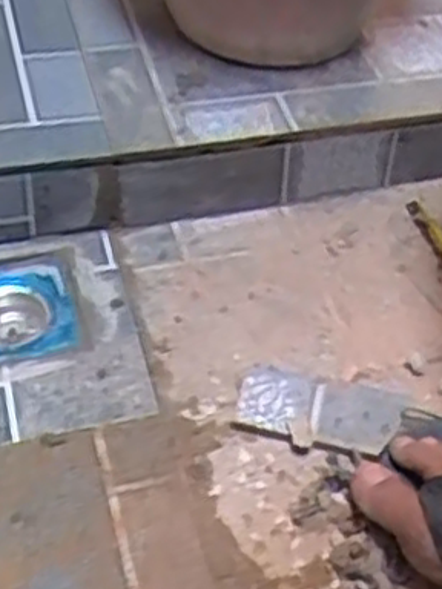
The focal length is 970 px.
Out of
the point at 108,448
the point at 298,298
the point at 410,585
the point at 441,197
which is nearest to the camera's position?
the point at 410,585

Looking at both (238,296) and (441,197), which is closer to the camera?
(238,296)

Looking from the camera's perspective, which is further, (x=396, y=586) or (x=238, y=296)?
(x=238, y=296)

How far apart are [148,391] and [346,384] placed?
150 mm

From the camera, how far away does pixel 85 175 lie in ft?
2.65

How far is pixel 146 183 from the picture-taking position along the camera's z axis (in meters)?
0.83

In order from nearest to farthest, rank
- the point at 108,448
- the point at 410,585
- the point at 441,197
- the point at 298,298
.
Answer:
the point at 410,585 < the point at 108,448 < the point at 298,298 < the point at 441,197

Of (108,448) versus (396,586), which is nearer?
(396,586)

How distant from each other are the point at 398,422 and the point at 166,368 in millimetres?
181

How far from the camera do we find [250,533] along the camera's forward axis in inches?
25.88

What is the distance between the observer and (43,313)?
823mm

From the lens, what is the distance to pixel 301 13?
849 millimetres

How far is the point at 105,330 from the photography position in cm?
78.1

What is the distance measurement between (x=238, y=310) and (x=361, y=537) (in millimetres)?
226

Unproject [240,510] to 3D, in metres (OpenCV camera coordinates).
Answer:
(0.013, 0.147, 0.669)

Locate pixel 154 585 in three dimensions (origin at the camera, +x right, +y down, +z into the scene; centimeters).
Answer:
(-4.2, 18.5, 62.9)

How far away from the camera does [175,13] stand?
958 millimetres

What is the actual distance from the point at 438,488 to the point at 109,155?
0.39m

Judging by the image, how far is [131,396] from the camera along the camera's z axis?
731mm

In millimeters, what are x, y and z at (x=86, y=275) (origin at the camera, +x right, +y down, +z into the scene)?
(-111, -16, 819)

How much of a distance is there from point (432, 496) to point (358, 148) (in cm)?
36.9

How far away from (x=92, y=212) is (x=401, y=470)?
34.8 centimetres

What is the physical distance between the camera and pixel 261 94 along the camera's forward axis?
2.895 feet
